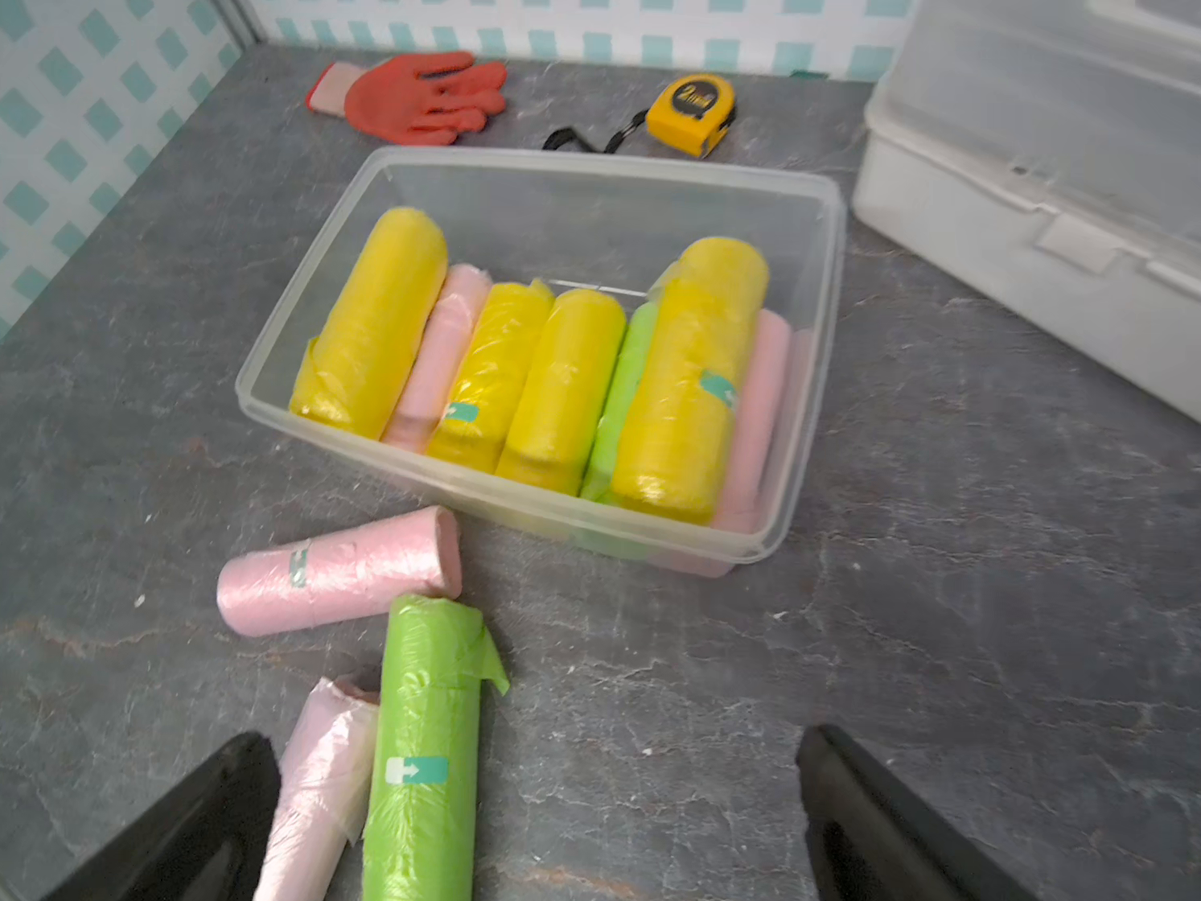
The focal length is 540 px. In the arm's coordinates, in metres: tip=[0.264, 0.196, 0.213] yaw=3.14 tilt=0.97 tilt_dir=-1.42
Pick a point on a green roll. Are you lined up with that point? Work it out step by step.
Green roll: pixel (417, 876)
Spot straight below the gripper: (618, 780)
Offset right in the picture ≈ -0.087 m
Offset up in the picture ≈ -0.035 m
Picture right, in the arm's axes = (cos(yaw), sin(yaw)) = (cos(3.14), sin(3.14)) = (-1.000, 0.002)
Picture up, in the arm's axes = (-sin(yaw), cos(yaw)) = (-0.002, -1.000)
Move = offset right × picture right + offset up × picture up = -0.087 × (-1.000, 0.002) + (-0.035) × (-0.002, -1.000) = (0.087, 0.035) m
Target = tip + move = (0.264, 0.196) + (0.087, 0.035) = (0.351, 0.231) m
Length of the move = √(0.087² + 0.035²) = 0.094 m
Lined up (within 0.02 m)? 0.094 ≥ 0.02, so no
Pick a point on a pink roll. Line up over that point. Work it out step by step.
Pink roll: pixel (331, 578)
Spot straight below the gripper: (618, 780)
Offset right in the picture ≈ -0.149 m
Offset up in the picture ≈ 0.091 m
Picture right, in the arm's axes = (cos(yaw), sin(yaw)) = (cos(3.14), sin(3.14)) = (-1.000, 0.002)
Picture up, in the arm's axes = (-sin(yaw), cos(yaw)) = (-0.002, -1.000)
Move = offset right × picture right + offset up × picture up = -0.149 × (-1.000, 0.002) + 0.091 × (-0.002, -1.000) = (0.149, -0.091) m
Target = tip + move = (0.264, 0.196) + (0.149, -0.091) = (0.413, 0.105) m
Length of the move = √(0.149² + (-0.091)²) = 0.175 m
Lined up before the move (within 0.02 m)? 0.175 ≥ 0.02, so no
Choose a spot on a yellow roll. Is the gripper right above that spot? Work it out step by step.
Yellow roll: pixel (358, 359)
Spot straight below the gripper: (618, 780)
Offset right in the picture ≈ -0.124 m
Offset up in the picture ≈ 0.191 m
Picture right, in the arm's axes = (cos(yaw), sin(yaw)) = (cos(3.14), sin(3.14)) = (-1.000, 0.002)
Picture up, in the arm's axes = (-sin(yaw), cos(yaw)) = (-0.002, -1.000)
Move = offset right × picture right + offset up × picture up = -0.124 × (-1.000, 0.002) + 0.191 × (-0.002, -1.000) = (0.124, -0.191) m
Target = tip + move = (0.264, 0.196) + (0.124, -0.191) = (0.388, 0.005) m
Length of the move = √(0.124² + (-0.191)²) = 0.228 m
Lined up (within 0.02 m)? 0.228 ≥ 0.02, so no
